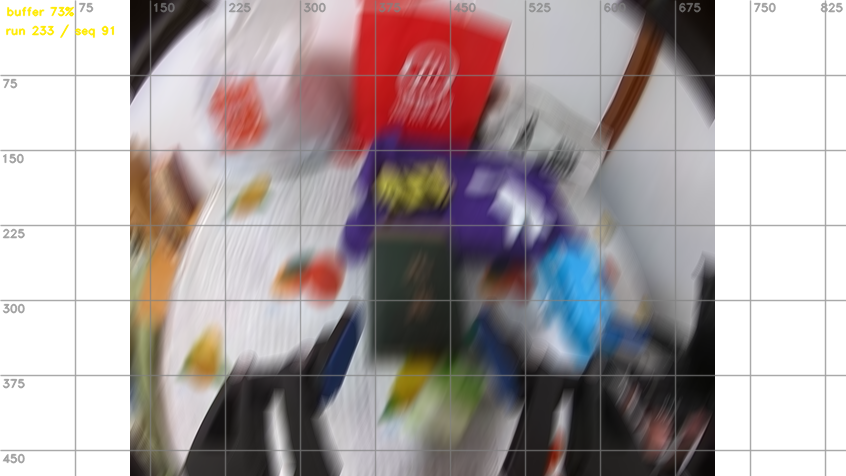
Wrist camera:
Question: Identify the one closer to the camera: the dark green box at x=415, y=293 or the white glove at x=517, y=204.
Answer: The dark green box.

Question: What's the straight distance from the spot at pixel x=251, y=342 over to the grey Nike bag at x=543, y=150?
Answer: Approximately 54.7 cm.

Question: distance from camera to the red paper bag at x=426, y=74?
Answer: Approximately 26.3 cm.

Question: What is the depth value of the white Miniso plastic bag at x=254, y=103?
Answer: Approximately 17.1 cm.

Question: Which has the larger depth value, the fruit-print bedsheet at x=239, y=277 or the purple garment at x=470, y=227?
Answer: The purple garment.

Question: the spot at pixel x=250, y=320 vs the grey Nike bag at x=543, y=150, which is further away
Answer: The grey Nike bag at x=543, y=150.

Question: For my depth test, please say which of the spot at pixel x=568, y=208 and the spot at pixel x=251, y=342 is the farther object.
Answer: The spot at pixel x=568, y=208.

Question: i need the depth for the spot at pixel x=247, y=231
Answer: Approximately 23.9 cm.

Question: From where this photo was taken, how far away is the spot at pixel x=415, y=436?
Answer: Approximately 16.0 cm.

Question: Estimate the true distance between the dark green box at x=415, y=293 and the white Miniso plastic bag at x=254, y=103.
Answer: Approximately 29.6 cm.

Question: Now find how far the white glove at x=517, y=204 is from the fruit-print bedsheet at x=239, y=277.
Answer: Approximately 39.1 cm.

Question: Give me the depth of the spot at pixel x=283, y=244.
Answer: Approximately 24.2 cm.

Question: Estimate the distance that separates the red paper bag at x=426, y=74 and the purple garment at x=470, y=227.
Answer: Approximately 25.1 cm.

